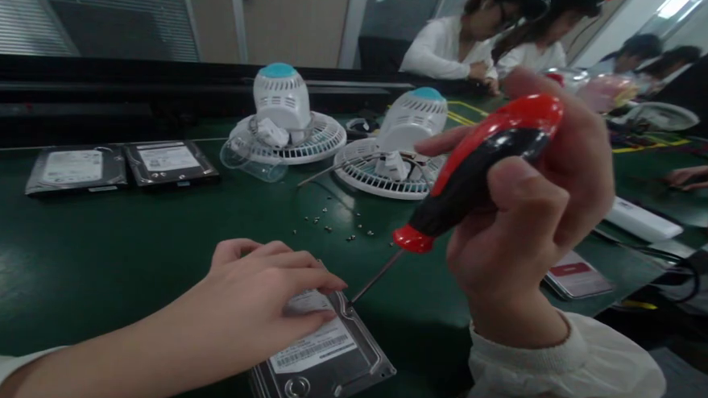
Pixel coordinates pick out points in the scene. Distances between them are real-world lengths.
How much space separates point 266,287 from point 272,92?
15.71 inches

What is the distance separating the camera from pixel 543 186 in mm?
103

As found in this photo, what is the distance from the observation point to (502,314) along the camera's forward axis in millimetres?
146

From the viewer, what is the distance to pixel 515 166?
11.0cm

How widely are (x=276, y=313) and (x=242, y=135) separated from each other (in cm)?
43.8

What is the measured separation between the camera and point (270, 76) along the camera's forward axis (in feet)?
1.39

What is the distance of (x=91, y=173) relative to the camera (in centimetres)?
31.9

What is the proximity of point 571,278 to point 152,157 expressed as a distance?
593mm

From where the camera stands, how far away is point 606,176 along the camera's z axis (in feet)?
0.39

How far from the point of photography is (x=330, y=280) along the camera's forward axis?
174 millimetres

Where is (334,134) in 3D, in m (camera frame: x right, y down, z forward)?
(-0.037, -0.150, 0.504)

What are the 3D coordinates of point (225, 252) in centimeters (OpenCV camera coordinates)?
(-9.5, 5.1, 17.3)

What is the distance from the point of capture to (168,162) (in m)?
0.37

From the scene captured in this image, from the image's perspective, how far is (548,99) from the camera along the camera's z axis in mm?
122

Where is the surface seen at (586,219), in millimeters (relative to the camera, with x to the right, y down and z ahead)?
(99, 13, 119)

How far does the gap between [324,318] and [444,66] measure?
132.3cm
